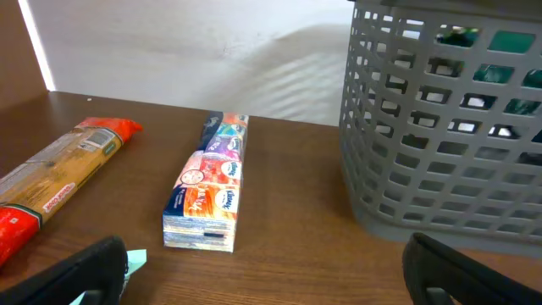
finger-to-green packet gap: 19.5cm
